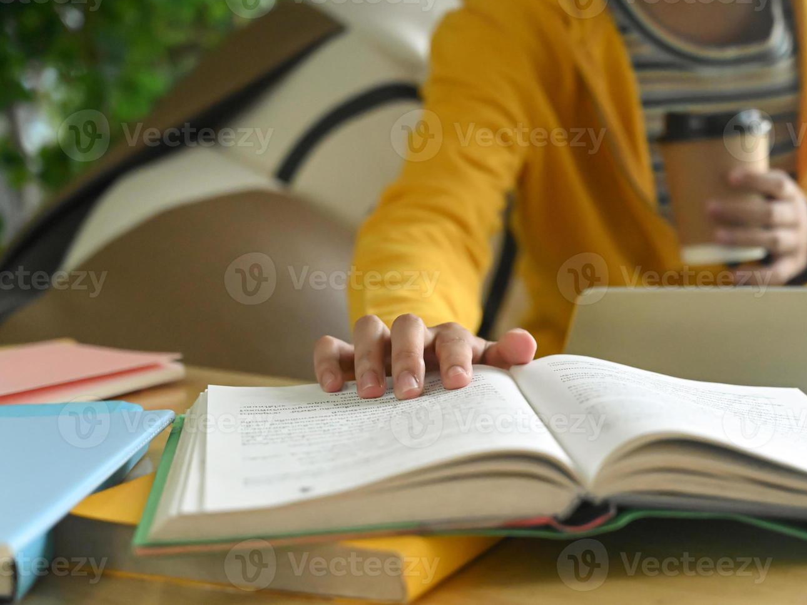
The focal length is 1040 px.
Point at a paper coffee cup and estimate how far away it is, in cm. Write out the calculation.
Position in the image: (708, 176)
Edges: (700, 265), (720, 115)
Size in pixels = √((720 - 700)² + (265 - 115)²) = 151 px
True size ≈ 12.9 cm
Depth = focal length · true size / size in pixels = 1040 · 12.9 / 151 = 88.8 cm
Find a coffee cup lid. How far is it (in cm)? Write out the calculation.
Position in the image: (714, 124)
Edges: (664, 127), (769, 121)
Size in pixels = √((769 - 664)² + (127 - 121)²) = 105 px
True size ≈ 8.8 cm
Depth = focal length · true size / size in pixels = 1040 · 8.8 / 105 = 87.2 cm
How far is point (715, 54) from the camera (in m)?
1.127
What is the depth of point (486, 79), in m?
1.089
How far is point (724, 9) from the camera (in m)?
1.146
